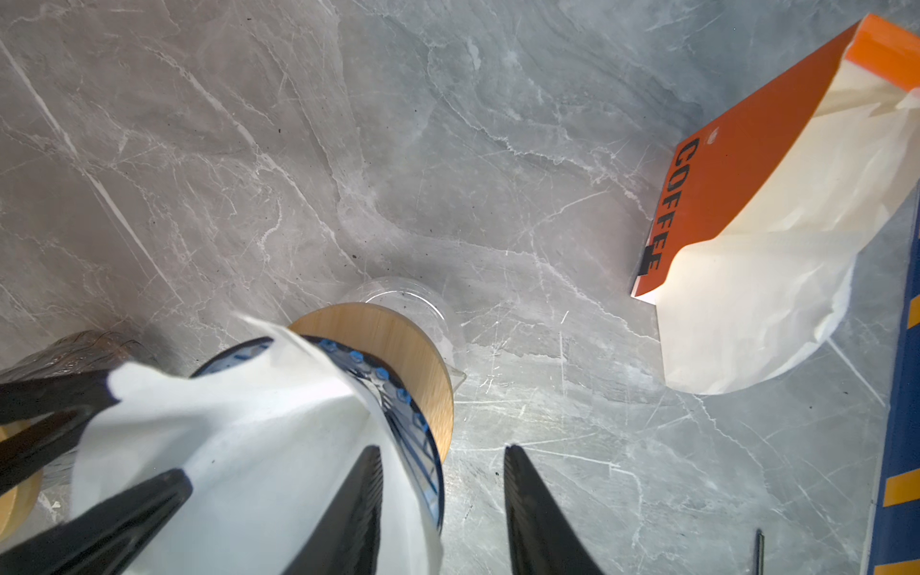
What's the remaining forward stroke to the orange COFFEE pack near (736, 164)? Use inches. Close to 5.1 in.
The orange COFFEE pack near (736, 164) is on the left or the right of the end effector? Right, as far as I can tell.
